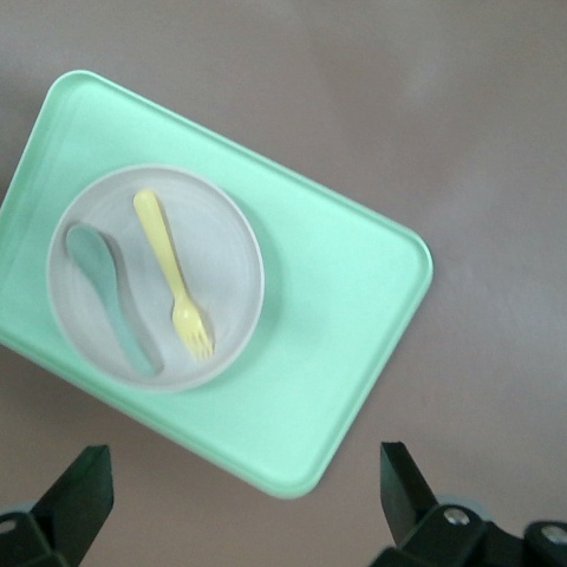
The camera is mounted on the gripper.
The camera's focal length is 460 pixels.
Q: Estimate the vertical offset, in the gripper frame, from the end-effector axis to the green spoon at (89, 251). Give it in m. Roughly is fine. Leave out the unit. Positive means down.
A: -0.06
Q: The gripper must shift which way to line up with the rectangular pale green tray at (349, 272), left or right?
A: right
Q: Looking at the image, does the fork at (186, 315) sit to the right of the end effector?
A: no
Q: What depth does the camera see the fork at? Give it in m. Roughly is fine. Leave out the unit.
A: 0.41
